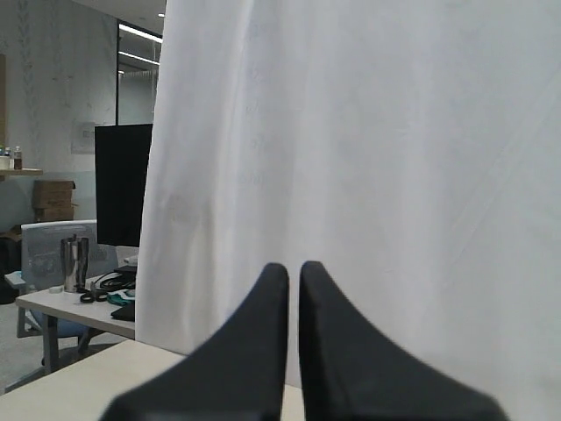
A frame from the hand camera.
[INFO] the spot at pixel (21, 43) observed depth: 454 cm
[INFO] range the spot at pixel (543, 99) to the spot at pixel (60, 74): 528 cm
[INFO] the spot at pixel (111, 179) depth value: 142 cm
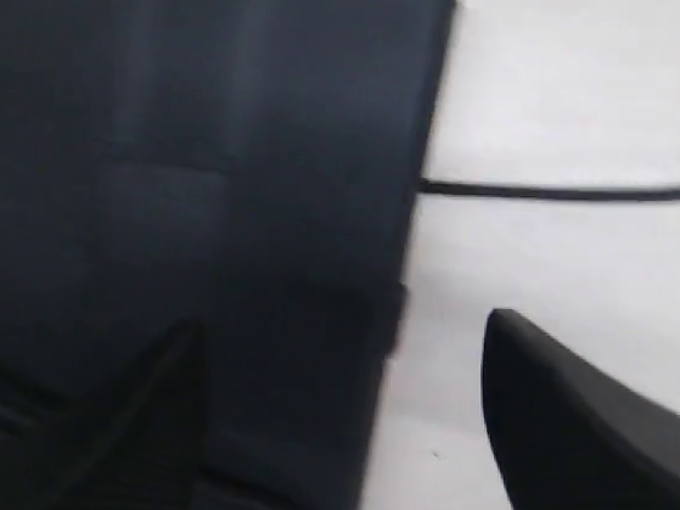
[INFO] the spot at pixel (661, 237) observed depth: 27 cm
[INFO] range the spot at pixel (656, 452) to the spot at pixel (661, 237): 23 cm
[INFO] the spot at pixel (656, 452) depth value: 7 cm
